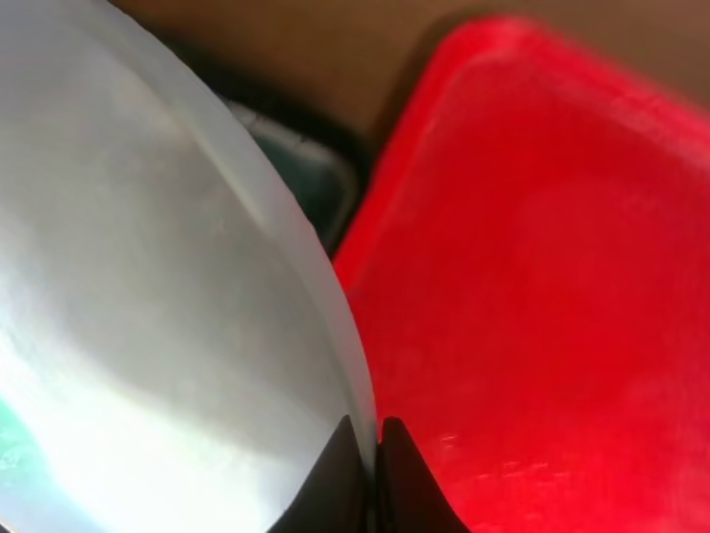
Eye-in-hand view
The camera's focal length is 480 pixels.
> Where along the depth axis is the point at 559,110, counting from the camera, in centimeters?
29.2 cm
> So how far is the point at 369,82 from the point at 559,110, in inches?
4.7 in
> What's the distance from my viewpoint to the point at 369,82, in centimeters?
28.5 cm
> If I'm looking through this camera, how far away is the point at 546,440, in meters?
0.260 m
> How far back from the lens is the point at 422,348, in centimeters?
26.0 cm
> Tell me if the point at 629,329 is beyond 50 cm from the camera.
No
